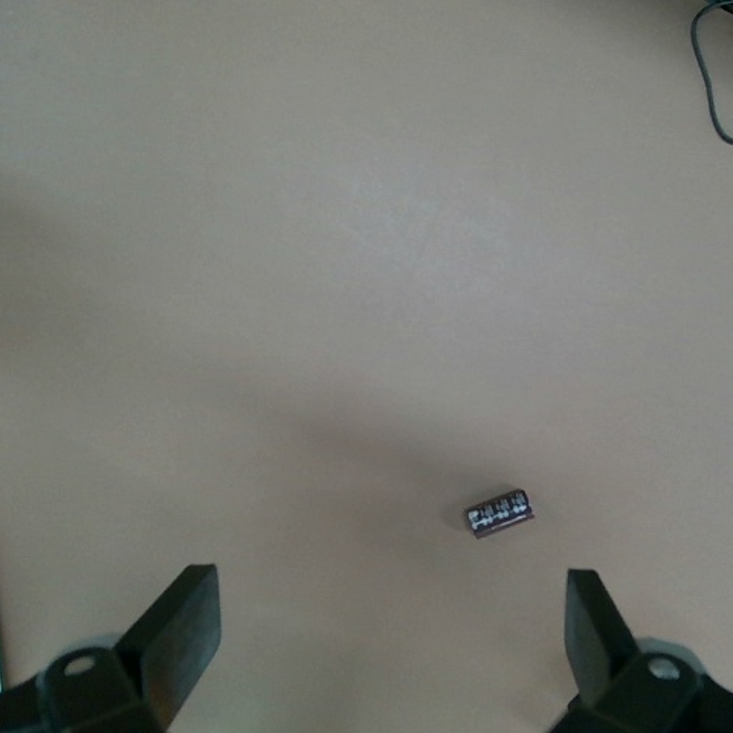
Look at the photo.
1. Would you say the small black component at (506, 510) is less than 890 mm from the gripper's fingertips? (Y/N)
Y.
